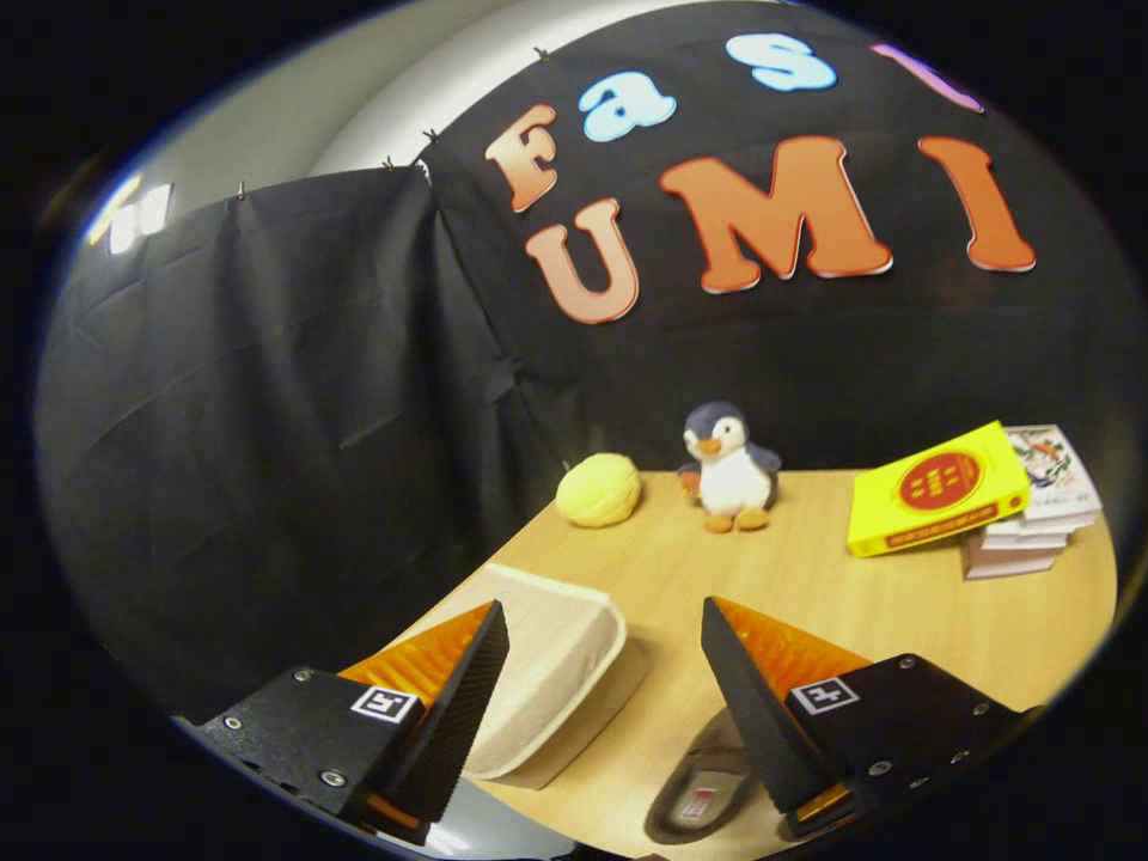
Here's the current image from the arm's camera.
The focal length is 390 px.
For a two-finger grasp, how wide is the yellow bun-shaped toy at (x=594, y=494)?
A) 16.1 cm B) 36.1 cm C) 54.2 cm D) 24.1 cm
A)
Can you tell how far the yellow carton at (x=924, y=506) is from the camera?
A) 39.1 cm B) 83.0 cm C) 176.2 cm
A)
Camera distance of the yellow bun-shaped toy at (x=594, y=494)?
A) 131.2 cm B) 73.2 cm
B)
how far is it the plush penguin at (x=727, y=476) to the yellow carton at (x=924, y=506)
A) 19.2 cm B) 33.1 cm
B)
